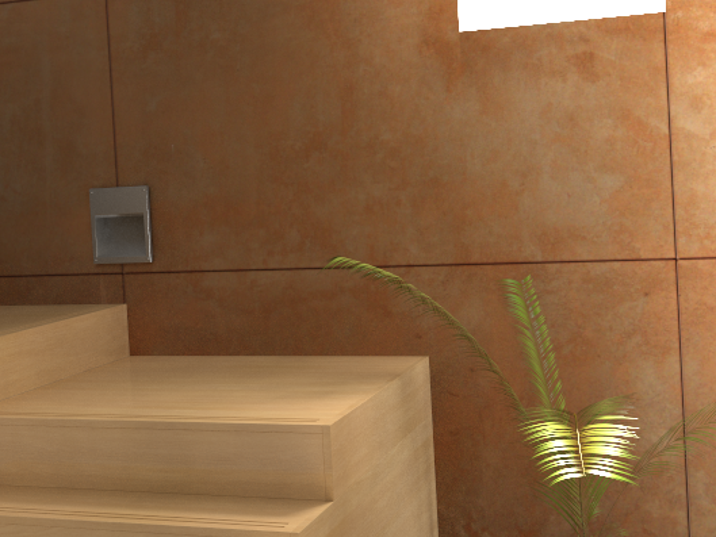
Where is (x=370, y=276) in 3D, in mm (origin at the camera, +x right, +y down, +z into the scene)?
(37, 25, 3832)

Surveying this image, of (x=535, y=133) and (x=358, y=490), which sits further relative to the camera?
(x=535, y=133)

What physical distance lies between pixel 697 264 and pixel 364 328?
102 cm

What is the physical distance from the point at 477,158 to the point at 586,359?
26.9 inches

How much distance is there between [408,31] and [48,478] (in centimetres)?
172

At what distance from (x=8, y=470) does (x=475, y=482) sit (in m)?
1.45

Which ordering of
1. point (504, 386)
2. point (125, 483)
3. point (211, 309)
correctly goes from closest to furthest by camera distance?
point (125, 483)
point (504, 386)
point (211, 309)

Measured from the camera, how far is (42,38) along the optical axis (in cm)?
409

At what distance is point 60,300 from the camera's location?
13.7ft

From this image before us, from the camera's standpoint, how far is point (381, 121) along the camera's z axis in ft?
12.4

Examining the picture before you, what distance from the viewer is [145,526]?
2.73 meters

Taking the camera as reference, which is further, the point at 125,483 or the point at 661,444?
the point at 661,444

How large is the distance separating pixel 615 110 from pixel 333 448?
1392 millimetres

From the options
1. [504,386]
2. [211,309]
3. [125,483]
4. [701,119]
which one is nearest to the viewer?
[125,483]

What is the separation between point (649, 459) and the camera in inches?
143

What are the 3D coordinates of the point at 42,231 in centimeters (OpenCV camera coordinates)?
(-111, -13, 416)

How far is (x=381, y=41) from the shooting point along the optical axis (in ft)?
12.3

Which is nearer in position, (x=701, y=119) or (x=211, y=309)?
(x=701, y=119)

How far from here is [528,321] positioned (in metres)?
3.52

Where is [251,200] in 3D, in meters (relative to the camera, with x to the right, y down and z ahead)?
(-0.35, -0.22, 3.92)

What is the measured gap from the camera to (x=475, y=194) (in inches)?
146

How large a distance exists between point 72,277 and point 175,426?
1.35 meters

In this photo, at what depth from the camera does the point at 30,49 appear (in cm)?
411
